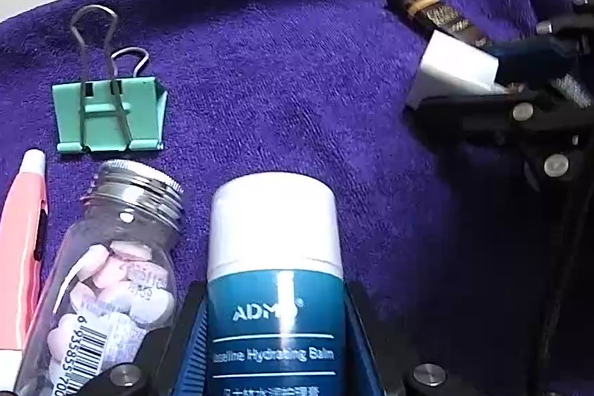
Input: Pushing it away from the image centre, which direction does the green binder clip go: right or left?
Output: Left
Input: If you subtract the horizontal image position of the small white cap at column 269, row 222 from that of the green binder clip, measured from the left edge, is the result positive?
Output: No
